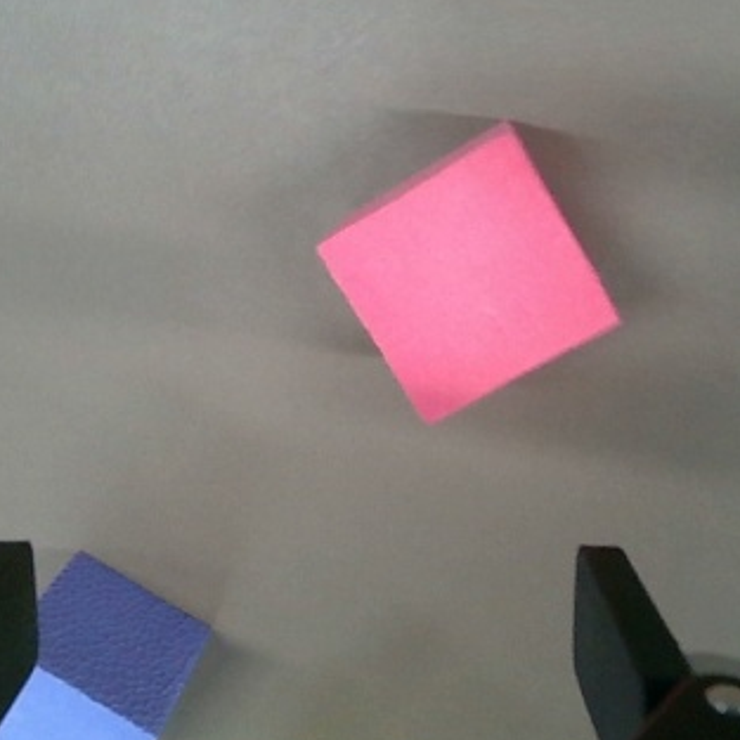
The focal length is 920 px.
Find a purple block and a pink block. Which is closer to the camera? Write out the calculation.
Purple block: pixel (114, 641), depth ~ 31.9 cm
Pink block: pixel (462, 270), depth ~ 24.9 cm
Comparison: 24.9 < 31.9
Answer: pink block
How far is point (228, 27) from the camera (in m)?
0.304
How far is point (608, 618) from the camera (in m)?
0.127
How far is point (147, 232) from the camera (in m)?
0.322
